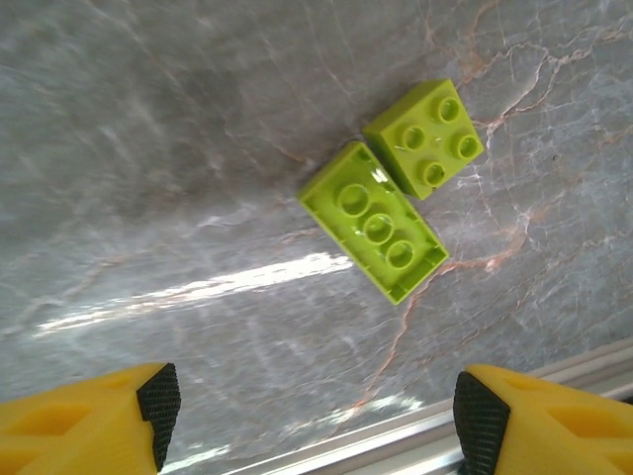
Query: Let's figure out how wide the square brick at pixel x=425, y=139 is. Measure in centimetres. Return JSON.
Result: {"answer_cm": 3.4}
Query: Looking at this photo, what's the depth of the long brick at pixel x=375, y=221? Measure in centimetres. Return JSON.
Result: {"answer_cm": 15.6}
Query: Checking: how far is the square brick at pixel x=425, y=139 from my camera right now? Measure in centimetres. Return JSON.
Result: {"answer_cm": 13.6}
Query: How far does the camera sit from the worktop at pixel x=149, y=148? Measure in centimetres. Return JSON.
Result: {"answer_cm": 13.4}
